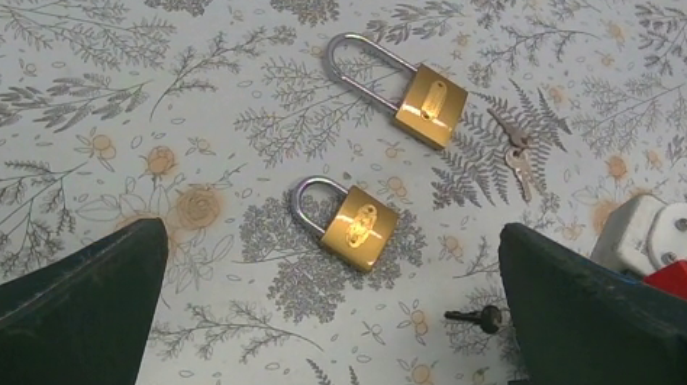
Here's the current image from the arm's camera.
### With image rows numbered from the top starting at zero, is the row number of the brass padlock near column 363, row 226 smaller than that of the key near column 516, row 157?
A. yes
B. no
B

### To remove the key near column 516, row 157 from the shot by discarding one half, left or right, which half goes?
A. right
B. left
A

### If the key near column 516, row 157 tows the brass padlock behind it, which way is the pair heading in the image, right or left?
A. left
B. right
B

